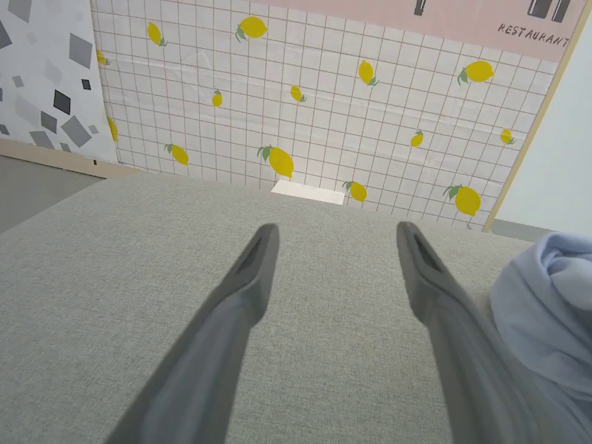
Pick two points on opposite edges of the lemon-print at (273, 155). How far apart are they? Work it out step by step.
Physical size ≈ 11.7 cm
Opposite edges: (264, 146), (292, 172)
Size in the image = √((292 - 264)² + (172 - 146)²) = 38 px
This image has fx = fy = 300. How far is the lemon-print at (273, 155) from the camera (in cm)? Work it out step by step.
Depth = focal length · physical size / size in the image = 300 · 11.7 / 38 = 92.4 cm
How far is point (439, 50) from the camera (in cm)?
75.2
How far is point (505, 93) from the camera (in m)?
0.779
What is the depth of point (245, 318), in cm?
7.6
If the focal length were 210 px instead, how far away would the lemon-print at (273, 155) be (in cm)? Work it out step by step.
Depth = focal length · physical size / size in the image = 210 · 11.7 / 38 = 64.7 cm
